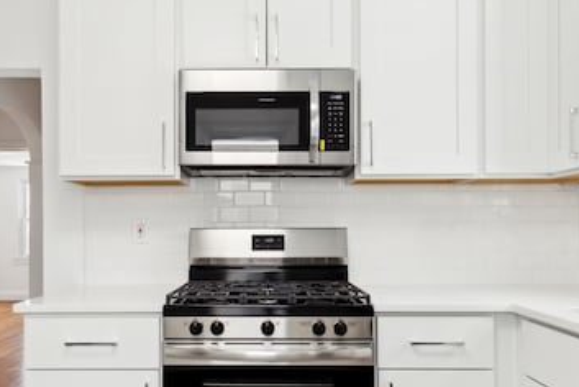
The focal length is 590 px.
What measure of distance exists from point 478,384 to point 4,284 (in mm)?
8625

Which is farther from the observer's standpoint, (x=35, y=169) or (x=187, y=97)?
(x=35, y=169)

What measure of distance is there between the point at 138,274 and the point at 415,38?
1661mm

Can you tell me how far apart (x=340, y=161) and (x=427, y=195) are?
62 centimetres

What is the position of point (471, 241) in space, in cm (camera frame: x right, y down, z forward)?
(87, 23, 287)

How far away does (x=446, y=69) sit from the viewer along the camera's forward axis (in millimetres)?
2533

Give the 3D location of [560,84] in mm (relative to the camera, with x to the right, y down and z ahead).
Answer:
(1077, -434, 2435)

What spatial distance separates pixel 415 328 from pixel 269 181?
3.37 feet

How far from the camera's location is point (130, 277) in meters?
2.80

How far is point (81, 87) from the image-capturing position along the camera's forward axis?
8.07 ft

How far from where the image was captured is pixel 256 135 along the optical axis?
2.47 meters

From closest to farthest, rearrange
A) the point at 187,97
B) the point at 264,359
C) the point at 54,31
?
the point at 264,359
the point at 187,97
the point at 54,31

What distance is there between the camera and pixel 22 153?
327 inches

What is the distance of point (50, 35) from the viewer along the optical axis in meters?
2.88

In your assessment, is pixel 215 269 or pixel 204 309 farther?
pixel 215 269

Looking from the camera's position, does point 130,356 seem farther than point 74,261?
No

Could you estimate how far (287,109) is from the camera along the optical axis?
97.2 inches

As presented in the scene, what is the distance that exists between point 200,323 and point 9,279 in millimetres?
8105

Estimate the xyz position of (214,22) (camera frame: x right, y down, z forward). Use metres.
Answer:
(-0.32, -0.72, 2.50)

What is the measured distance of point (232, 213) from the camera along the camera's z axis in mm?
2815

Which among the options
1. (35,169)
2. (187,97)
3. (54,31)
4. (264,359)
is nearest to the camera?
(264,359)

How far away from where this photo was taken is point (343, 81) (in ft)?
8.13

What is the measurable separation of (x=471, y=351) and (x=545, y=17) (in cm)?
141
